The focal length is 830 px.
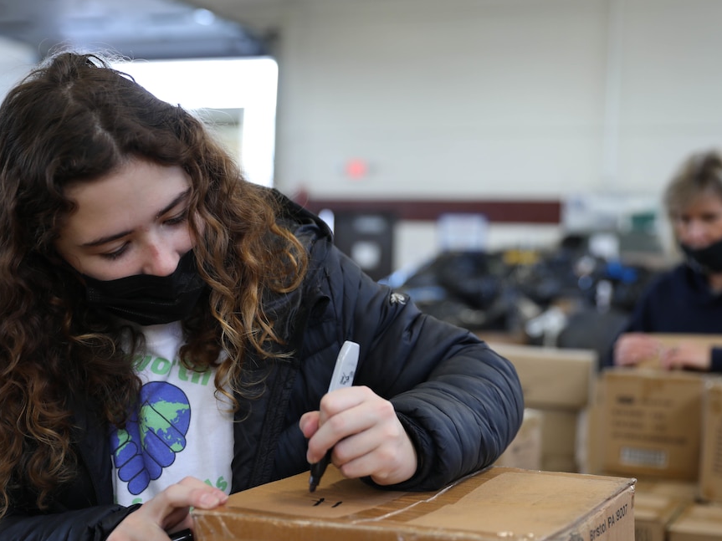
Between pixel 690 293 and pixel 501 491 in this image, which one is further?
pixel 690 293

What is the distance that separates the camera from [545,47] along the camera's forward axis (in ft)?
21.8

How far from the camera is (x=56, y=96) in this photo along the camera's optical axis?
104cm

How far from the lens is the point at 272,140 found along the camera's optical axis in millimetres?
7501

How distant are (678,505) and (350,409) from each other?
4.71ft

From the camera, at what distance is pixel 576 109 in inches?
257

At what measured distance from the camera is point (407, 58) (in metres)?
7.09

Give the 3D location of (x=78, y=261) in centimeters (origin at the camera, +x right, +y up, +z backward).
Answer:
(-38, 1, -111)

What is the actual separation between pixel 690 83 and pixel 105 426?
19.9 ft

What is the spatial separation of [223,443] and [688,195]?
6.56ft

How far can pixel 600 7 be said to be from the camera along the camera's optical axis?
6.45 m

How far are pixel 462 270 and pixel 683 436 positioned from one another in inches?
117

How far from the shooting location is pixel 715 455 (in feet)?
6.49

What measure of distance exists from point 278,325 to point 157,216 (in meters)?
0.21

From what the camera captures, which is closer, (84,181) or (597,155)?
(84,181)

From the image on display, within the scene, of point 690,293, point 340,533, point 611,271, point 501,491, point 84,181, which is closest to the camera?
point 340,533

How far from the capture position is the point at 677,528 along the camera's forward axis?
1.81 meters

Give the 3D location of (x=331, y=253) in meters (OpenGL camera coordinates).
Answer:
(-0.04, 0.02, -1.20)

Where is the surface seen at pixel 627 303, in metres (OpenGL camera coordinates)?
(1.48, -0.19, -4.59)

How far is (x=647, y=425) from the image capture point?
215 centimetres

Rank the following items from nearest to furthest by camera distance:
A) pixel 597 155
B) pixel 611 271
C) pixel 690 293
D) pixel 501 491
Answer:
pixel 501 491 → pixel 690 293 → pixel 611 271 → pixel 597 155

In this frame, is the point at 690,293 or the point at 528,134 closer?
the point at 690,293

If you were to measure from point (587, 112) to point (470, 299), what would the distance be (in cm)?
252
